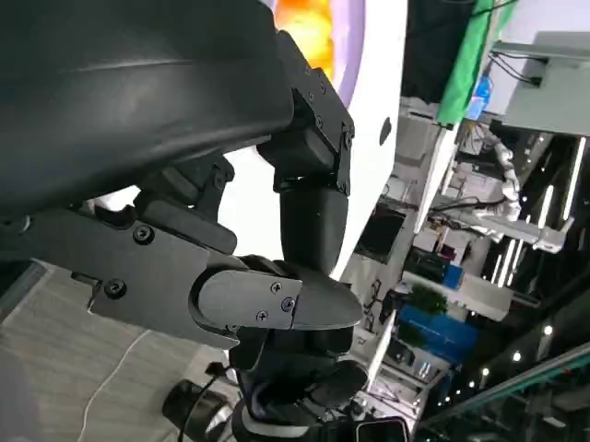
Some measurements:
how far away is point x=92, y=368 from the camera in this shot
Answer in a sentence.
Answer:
From the viewpoint of this photo, point x=92, y=368 is 1.17 meters away.
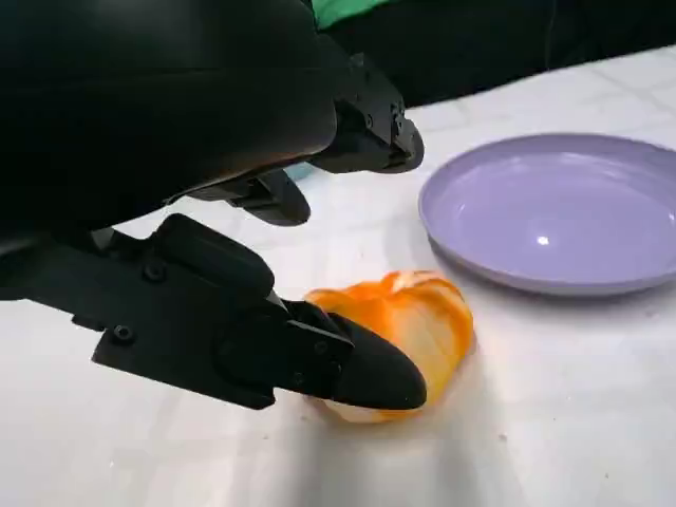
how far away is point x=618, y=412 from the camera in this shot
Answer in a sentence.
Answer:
From the viewpoint of this photo, point x=618, y=412 is 0.19 meters away.
